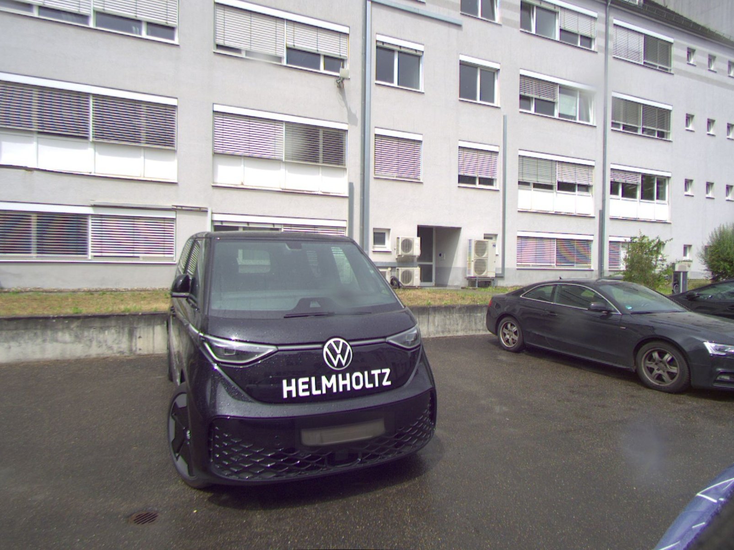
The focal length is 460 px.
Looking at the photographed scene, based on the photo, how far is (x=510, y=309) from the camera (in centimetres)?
864

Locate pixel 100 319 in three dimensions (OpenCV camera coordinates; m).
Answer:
(-4.25, 0.68, 7.08)

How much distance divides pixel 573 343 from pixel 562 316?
0.47 m

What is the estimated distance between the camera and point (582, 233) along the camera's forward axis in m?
19.5

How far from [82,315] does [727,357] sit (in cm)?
879

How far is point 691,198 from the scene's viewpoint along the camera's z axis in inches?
889

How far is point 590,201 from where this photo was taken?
19902mm

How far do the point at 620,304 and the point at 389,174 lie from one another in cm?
1001

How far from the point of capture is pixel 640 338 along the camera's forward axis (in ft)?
20.8

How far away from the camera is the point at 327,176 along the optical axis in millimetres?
14678

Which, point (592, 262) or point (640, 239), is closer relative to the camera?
point (640, 239)

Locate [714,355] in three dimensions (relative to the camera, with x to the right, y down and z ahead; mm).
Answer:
(4114, 917, 5609)

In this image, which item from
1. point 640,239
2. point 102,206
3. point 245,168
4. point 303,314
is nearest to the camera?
point 303,314

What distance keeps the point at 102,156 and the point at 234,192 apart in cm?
354

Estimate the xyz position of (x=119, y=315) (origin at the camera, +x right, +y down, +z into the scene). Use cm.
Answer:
(-400, 62, 717)

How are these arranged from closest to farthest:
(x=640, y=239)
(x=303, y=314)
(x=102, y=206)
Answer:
(x=303, y=314), (x=102, y=206), (x=640, y=239)

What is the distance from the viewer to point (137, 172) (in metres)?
12.2

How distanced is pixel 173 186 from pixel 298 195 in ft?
12.0

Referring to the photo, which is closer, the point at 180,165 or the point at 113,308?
the point at 113,308

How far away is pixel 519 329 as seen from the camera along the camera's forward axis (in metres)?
8.46

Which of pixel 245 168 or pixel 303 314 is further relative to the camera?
pixel 245 168

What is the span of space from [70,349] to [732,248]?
21.2m

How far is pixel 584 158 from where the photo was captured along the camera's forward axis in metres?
19.5
